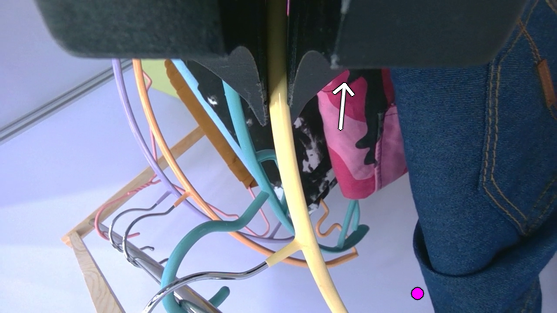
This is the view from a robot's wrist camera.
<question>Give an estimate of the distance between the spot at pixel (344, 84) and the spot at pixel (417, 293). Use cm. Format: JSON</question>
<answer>{"value_cm": 43.3}</answer>
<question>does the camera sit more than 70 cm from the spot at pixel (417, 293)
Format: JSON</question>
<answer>{"value": false}</answer>
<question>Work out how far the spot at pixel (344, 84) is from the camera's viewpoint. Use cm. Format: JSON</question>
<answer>{"value_cm": 22.1}</answer>
